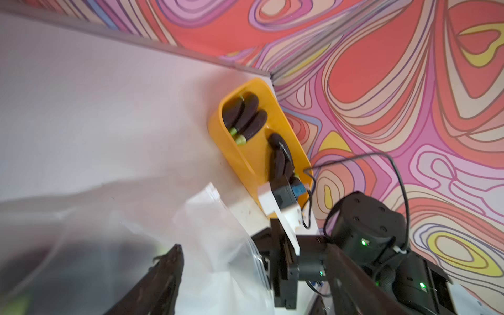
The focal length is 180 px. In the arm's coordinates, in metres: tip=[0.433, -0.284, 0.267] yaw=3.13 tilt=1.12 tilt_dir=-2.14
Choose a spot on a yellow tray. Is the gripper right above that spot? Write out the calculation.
Yellow tray: pixel (256, 152)
Where the gripper would land: (124, 242)
Error right in the picture ≈ 0.271 m
Error up in the picture ≈ 0.215 m
Picture right, in the arm's axes = (cos(yaw), sin(yaw)) = (cos(3.13), sin(3.13)) = (-1.000, 0.012)
Picture up, in the arm's axes = (-sin(yaw), cos(yaw)) = (-0.012, -1.000)
Move = error right · picture right + error up · picture up = 0.271 · (-1.000, 0.012) + 0.215 · (-0.012, -1.000) = (-0.274, -0.212) m
New position = tip + move = (0.433, -0.284) + (-0.274, -0.212) = (0.159, -0.496) m
Distance to move = √((-0.274)² + (-0.212)²) = 0.346 m
Lined up (within 0.02 m)? 0.346 ≥ 0.02, so no
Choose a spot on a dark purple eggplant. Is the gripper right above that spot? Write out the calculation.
Dark purple eggplant: pixel (251, 101)
Where the gripper would land: (124, 242)
Error right in the picture ≈ 0.211 m
Error up in the picture ≈ 0.333 m
Picture right, in the arm's axes = (cos(yaw), sin(yaw)) = (cos(3.13), sin(3.13)) = (-1.000, 0.012)
Picture up, in the arm's axes = (-sin(yaw), cos(yaw)) = (-0.012, -1.000)
Move = error right · picture right + error up · picture up = 0.211 · (-1.000, 0.012) + 0.333 · (-0.012, -1.000) = (-0.215, -0.330) m
New position = tip + move = (0.433, -0.284) + (-0.215, -0.330) = (0.218, -0.614) m
Distance to move = √((-0.215)² + (-0.330)²) = 0.394 m
Lined up (within 0.02 m)? 0.394 ≥ 0.02, so no
